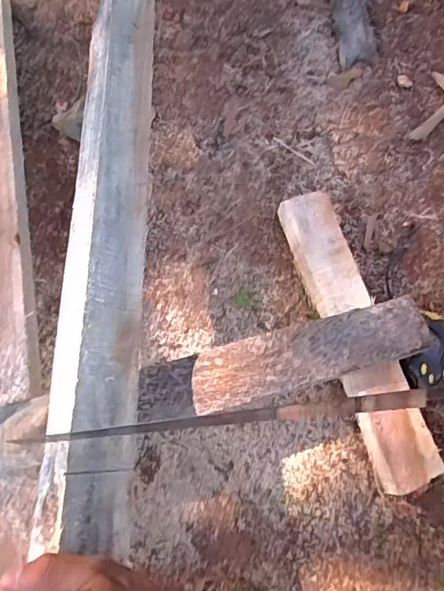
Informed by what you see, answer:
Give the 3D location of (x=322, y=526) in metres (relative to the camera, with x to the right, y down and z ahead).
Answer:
(0.102, 0.223, 0.511)

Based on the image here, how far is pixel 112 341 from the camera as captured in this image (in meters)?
0.433

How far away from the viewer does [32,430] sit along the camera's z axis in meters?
0.467

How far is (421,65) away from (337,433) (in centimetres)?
51.5

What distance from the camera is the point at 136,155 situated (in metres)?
0.504

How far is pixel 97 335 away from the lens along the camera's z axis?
0.425 metres

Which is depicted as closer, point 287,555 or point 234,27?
point 287,555

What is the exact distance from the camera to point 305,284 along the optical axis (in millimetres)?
557

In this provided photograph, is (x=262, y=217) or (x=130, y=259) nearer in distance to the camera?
(x=130, y=259)

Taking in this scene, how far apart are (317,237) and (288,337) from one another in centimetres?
12.8

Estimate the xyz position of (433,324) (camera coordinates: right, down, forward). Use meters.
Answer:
(0.232, 0.031, 0.520)

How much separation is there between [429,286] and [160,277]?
0.316 m

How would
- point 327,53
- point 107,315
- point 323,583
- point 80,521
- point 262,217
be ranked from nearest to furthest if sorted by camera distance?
point 80,521 → point 107,315 → point 323,583 → point 262,217 → point 327,53

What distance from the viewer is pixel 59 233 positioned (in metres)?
0.605

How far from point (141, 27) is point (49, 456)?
459mm

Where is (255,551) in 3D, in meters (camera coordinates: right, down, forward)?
(0.036, 0.241, 0.514)

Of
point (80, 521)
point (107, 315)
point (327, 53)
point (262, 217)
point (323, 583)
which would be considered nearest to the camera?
point (80, 521)

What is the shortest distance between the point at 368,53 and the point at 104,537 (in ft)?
2.093

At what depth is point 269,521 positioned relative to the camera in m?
0.515

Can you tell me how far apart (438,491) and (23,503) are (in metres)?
0.387

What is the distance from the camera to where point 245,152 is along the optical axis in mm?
618

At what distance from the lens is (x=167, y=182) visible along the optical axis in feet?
2.004

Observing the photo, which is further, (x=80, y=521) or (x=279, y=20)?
(x=279, y=20)
